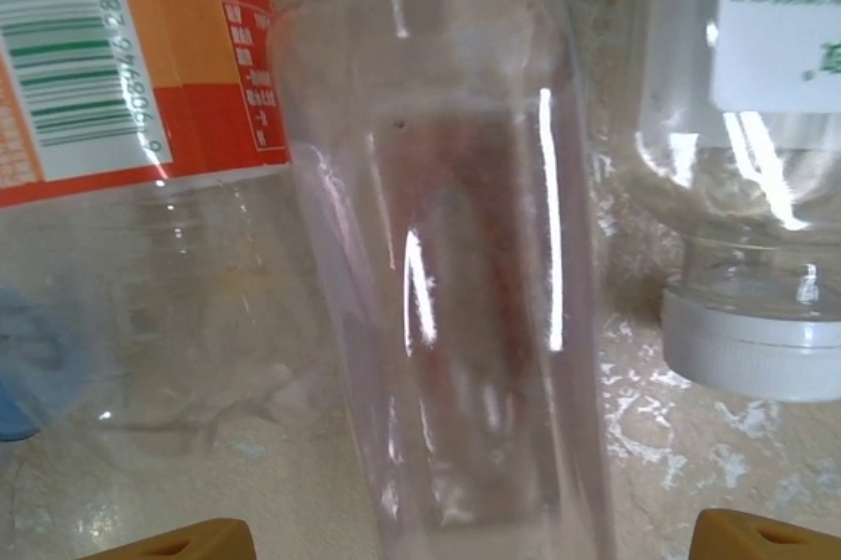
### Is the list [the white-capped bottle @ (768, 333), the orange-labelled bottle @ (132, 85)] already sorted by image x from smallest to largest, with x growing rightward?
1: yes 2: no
2

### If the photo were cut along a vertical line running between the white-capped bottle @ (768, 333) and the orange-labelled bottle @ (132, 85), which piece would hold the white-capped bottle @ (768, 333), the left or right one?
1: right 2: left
1

